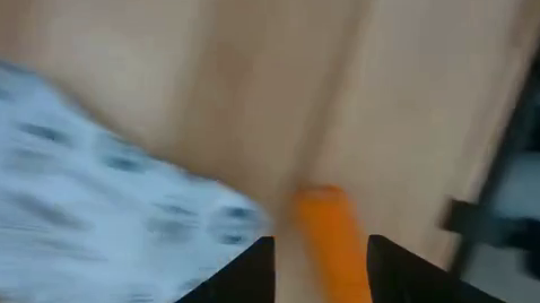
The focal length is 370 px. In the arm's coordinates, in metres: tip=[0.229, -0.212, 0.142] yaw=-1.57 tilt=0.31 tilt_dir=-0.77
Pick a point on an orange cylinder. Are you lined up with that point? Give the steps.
Orange cylinder: at (333, 277)
Where the gripper would land: (259, 189)
Offset right in the image ≈ 0.043 m
Offset up in the image ≈ -0.054 m
Image right, in the arm's axes = (cos(yaw), sin(yaw)) = (cos(-1.57), sin(-1.57)) = (0.001, -1.000)
Image up, in the arm's axes = (-sin(yaw), cos(yaw)) = (1.000, 0.001)
Move = offset right * image right + offset up * image up = 0.043 * (0.001, -1.000) + (-0.054) * (1.000, 0.001) = (-0.054, -0.043) m
New position = tip + move = (0.229, -0.212) + (-0.054, -0.043) = (0.175, -0.255) m
Length of the move = sqrt((-0.054)^2 + (-0.043)^2) = 0.069 m
Lined up (within 0.02 m)? 0.069 >= 0.02, so no
